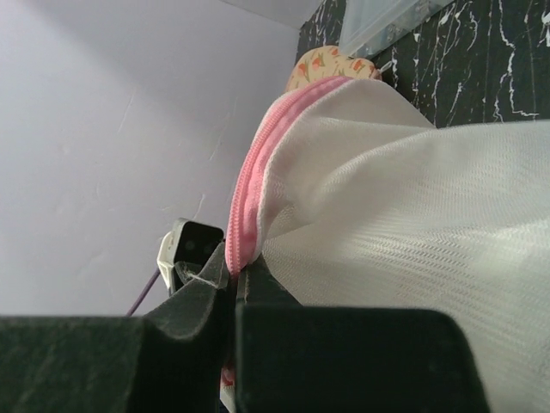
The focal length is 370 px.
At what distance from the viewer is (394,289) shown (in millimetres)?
156

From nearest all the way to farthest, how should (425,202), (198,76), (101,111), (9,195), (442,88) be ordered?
(425,202), (442,88), (9,195), (101,111), (198,76)

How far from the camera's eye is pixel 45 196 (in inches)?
25.84

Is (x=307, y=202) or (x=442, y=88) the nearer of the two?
(x=307, y=202)

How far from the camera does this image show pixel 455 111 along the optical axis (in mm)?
343

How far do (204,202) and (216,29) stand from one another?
0.394 meters

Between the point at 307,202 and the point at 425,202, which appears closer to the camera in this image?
the point at 307,202

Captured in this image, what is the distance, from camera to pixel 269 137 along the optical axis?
0.129 metres

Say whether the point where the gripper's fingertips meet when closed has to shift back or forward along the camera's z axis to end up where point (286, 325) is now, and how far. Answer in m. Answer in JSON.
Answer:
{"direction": "back", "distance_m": 0.115}

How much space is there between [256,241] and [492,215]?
0.119 metres

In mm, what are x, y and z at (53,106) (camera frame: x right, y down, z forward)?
(-421, -190, 685)

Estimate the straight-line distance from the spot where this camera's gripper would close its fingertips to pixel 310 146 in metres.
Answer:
0.051

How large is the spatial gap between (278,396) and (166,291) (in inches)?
28.26

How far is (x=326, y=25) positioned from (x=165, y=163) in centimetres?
41.3

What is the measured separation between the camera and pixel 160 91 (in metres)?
0.761

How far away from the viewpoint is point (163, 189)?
73.1 cm

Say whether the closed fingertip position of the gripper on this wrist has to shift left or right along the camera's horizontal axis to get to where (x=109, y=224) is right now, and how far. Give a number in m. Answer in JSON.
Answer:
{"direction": "left", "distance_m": 0.297}

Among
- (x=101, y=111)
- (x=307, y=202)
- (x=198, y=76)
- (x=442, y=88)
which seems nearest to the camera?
(x=307, y=202)

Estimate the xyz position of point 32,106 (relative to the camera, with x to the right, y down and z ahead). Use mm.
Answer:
(-455, -188, 673)

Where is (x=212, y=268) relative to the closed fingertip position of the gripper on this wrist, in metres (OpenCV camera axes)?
(-0.004, 0.000, -0.034)

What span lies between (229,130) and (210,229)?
50.2 cm

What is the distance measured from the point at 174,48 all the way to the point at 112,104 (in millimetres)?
184

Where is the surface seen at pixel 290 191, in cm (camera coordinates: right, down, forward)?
(0.6, -0.6, 13.8)

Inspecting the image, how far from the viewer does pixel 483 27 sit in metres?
0.335

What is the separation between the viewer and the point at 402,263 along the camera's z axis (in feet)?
0.519

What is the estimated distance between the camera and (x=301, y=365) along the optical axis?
0.101 feet

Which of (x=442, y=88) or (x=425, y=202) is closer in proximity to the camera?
(x=425, y=202)
